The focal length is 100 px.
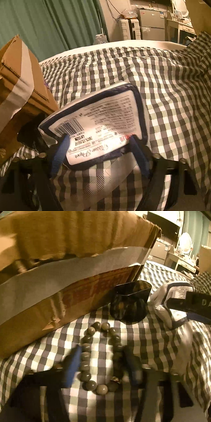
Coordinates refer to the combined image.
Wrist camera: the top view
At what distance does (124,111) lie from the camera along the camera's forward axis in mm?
92

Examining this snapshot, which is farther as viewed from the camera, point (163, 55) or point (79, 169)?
point (163, 55)

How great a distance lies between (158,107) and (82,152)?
0.421 ft

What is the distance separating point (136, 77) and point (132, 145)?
0.109 m

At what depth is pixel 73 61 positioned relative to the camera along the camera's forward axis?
0.255 meters

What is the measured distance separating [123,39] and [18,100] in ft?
5.020

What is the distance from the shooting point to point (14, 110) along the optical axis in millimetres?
93

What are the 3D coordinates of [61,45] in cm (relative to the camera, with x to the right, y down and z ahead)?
(-84.2, -119.2, 155.2)

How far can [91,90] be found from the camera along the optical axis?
183 millimetres

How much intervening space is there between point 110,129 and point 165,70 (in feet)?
0.533

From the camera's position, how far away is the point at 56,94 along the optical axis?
20.3 cm

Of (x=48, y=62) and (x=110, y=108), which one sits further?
(x=48, y=62)

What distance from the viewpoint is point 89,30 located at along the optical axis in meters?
1.434

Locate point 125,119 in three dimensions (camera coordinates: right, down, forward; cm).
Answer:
(2.0, 1.4, 9.7)

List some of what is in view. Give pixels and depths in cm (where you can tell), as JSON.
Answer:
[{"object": "box", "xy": [7, 101]}, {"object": "tissue pack", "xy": [100, 123], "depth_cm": 9.7}, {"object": "grey cabinet", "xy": [152, 24]}, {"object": "white suitcase", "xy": [130, 30], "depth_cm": 108.1}]

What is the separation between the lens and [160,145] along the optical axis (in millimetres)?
110

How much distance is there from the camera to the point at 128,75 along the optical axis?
165mm

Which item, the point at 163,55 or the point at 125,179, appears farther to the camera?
the point at 163,55
